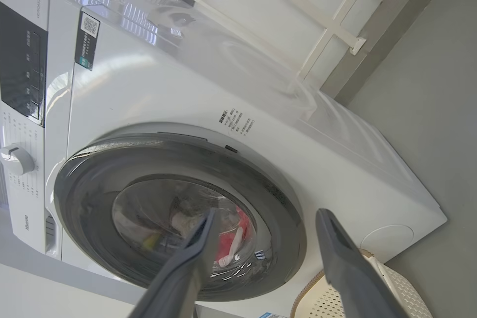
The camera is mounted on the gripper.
From this photo, how wide is the knob? Report lengths in millimeters. No need to be exact. Spell it out.
Forty-five millimetres
how far apart the knob and the door
Report lengths in millimeters. No need to be exact. Spell it out.
One hundred thirty-eight millimetres
